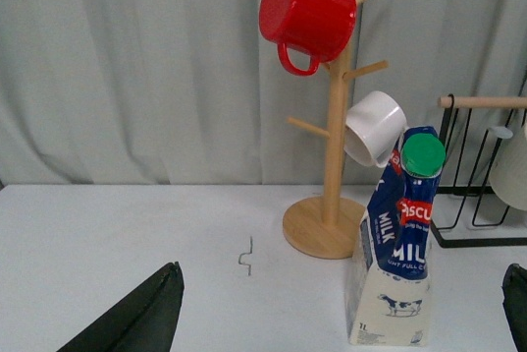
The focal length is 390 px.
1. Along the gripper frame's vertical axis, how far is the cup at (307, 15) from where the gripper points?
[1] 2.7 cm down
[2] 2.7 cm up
[2]
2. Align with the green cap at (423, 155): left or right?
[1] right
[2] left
[1]
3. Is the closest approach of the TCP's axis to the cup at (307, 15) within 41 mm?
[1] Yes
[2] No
[1]
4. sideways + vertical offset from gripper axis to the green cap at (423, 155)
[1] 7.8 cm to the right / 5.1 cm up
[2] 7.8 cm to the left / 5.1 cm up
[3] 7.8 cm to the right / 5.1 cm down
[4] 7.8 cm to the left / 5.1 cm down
[3]
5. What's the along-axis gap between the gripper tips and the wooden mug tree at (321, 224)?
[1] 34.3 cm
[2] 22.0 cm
[1]
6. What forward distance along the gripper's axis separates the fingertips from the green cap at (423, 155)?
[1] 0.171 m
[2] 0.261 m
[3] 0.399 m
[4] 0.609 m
[1]
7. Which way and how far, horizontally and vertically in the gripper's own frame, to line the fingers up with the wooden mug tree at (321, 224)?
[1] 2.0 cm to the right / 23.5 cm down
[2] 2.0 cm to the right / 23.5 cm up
[1]
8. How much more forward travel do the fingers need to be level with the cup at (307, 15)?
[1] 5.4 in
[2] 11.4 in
[2]
